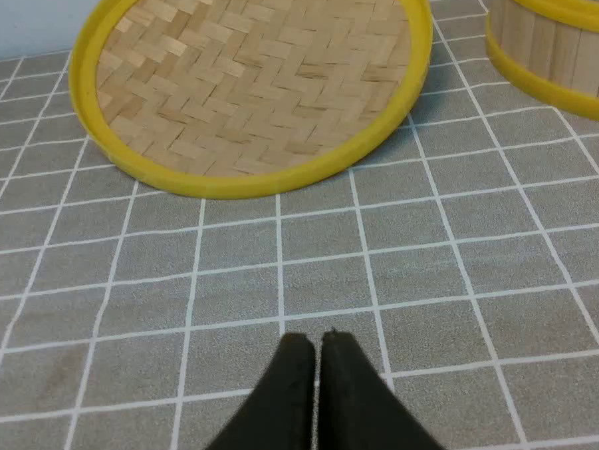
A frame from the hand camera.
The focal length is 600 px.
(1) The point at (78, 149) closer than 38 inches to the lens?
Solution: yes
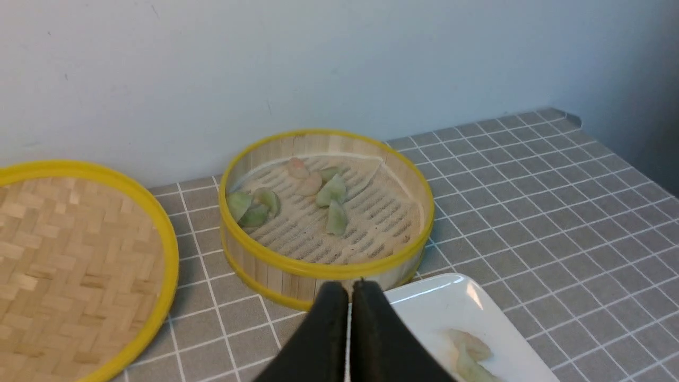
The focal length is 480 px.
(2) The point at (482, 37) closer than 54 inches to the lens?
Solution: yes
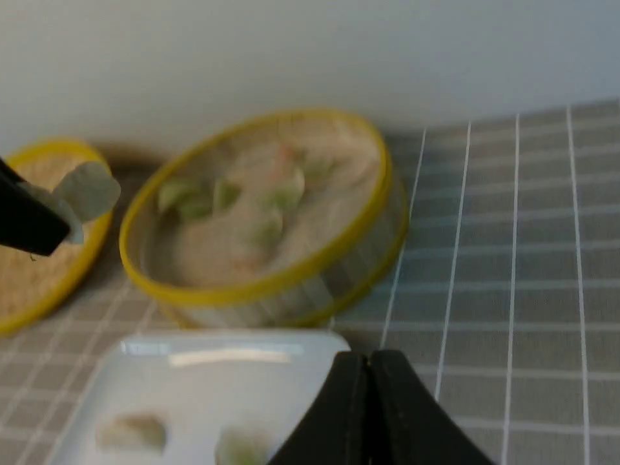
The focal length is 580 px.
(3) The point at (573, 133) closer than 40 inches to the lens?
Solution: yes
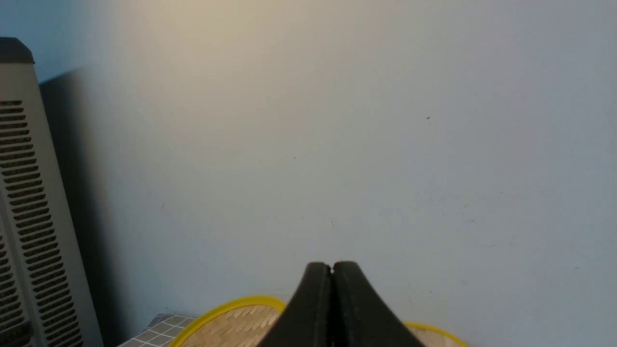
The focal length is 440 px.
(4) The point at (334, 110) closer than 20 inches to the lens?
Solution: no
